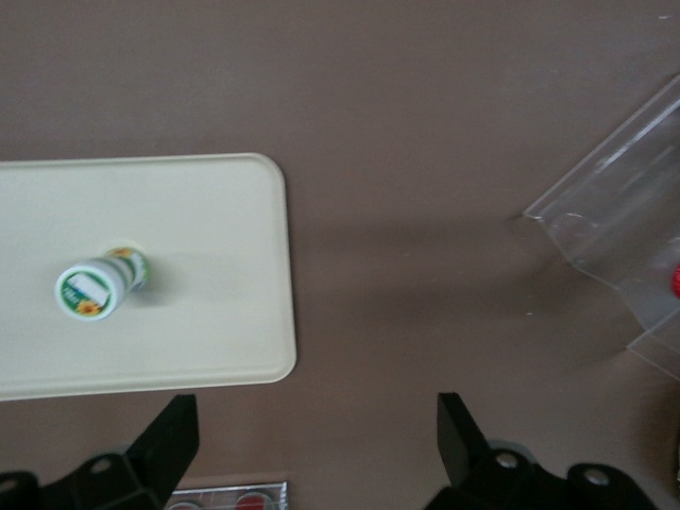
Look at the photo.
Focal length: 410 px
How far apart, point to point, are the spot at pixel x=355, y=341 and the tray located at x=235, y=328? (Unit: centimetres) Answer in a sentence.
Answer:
That's roughly 14.4 centimeters.
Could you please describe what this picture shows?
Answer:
A small white container with a green and yellow label lies on a pale tray on a brownish surface, with clear plastic items nearby and two black gripper fingers at the bottom edge.
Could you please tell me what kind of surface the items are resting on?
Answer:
A plain brownish-grey surface
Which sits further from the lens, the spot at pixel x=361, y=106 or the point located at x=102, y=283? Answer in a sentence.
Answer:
It would be the spot at pixel x=361, y=106.
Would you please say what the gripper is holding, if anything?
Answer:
The gripper does not appear to be holding anything.
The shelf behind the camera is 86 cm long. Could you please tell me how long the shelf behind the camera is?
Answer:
86 cm
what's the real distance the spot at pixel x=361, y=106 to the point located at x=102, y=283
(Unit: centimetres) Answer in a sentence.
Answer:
The distance is about 30.8 centimeters.
